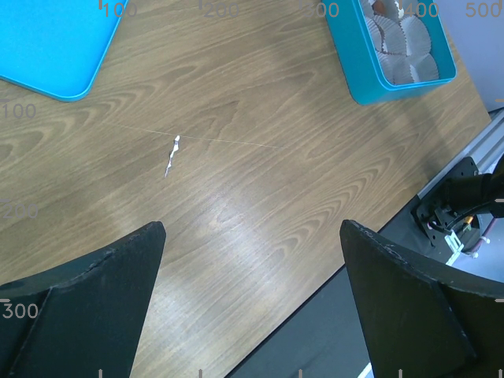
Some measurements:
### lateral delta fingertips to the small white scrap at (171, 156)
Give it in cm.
left 8.8 cm

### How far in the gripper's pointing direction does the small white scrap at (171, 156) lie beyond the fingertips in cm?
~16.1 cm

